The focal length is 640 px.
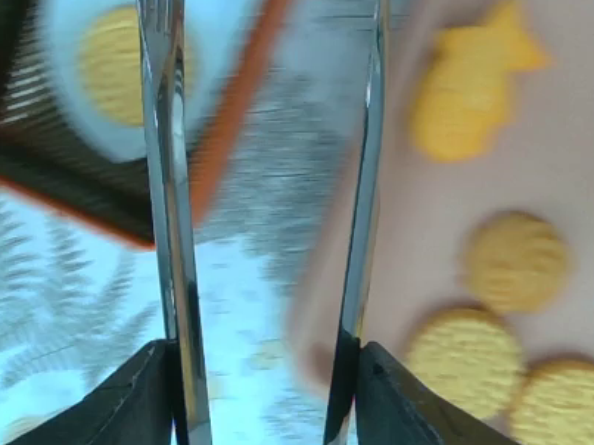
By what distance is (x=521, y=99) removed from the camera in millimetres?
254

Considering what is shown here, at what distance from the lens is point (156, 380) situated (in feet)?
0.375

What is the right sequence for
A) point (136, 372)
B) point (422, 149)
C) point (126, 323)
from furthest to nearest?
point (126, 323)
point (422, 149)
point (136, 372)

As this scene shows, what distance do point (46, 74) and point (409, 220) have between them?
0.165 meters

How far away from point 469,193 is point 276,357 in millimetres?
114

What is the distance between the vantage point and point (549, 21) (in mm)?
249

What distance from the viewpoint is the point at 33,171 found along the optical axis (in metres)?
0.266

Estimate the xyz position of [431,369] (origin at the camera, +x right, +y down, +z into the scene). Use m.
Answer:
(0.056, 0.061, 0.264)

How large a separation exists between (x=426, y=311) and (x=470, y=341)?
0.85 inches

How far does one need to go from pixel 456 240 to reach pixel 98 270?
0.531 ft

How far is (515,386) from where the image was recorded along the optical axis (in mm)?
263

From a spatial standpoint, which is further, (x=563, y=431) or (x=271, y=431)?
(x=271, y=431)

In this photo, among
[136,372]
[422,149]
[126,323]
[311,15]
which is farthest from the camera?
[126,323]

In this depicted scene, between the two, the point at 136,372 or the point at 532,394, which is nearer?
the point at 136,372

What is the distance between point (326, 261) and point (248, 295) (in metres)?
0.039

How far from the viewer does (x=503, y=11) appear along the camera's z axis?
0.245 metres

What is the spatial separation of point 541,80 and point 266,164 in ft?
0.377

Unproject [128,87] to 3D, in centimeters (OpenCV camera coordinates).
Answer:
(-7.0, -5.5, 26.5)

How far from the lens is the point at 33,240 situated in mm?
294

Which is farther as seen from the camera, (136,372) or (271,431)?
(271,431)

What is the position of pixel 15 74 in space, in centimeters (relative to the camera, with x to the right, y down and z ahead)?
(-12.1, -6.3, 27.2)

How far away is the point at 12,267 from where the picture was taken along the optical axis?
297mm

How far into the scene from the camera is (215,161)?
0.277m
